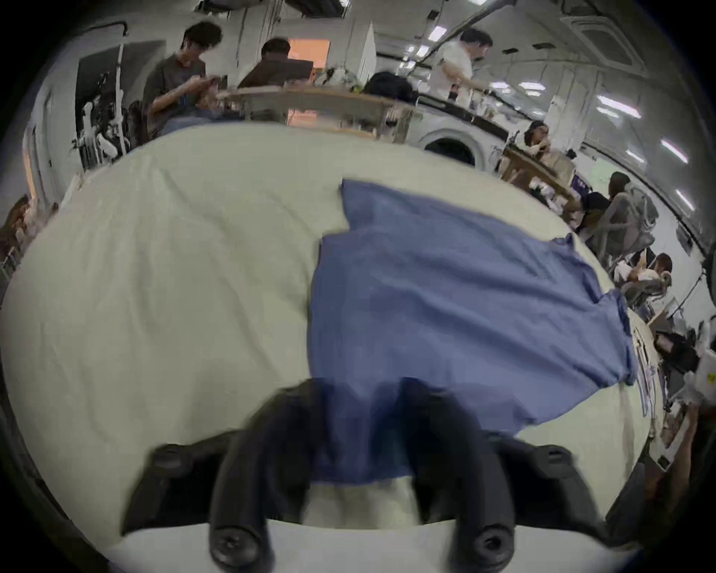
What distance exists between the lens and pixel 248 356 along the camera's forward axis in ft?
0.352

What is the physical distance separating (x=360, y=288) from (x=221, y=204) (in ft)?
0.582

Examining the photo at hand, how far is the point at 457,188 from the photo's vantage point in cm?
40.4

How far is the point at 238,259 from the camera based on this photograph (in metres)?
0.148

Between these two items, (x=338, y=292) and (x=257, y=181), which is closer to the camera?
(x=338, y=292)

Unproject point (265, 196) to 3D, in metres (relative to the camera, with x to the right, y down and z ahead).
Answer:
(-0.105, -0.102, 0.211)

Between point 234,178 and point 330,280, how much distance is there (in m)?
0.215

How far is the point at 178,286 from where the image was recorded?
0.120 m

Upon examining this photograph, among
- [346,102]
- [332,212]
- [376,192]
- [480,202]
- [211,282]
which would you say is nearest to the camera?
[211,282]

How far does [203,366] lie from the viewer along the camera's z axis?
0.095 meters

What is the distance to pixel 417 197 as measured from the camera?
27.3 cm

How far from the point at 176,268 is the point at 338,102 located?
105.5cm

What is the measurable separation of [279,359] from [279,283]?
5.5 cm

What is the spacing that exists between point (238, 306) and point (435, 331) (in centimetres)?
13.4

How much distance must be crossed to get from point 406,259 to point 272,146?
1.214ft

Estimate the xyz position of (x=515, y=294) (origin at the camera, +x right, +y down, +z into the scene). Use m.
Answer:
(0.175, 0.009, 0.194)

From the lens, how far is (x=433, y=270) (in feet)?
0.623

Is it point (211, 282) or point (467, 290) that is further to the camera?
point (467, 290)

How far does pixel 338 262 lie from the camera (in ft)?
0.556

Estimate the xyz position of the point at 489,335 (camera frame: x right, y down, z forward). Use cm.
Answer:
(10.2, 3.8, 14.4)

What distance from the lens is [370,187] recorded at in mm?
265

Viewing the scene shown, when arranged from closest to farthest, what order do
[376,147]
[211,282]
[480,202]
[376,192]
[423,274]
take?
1. [211,282]
2. [423,274]
3. [376,192]
4. [480,202]
5. [376,147]
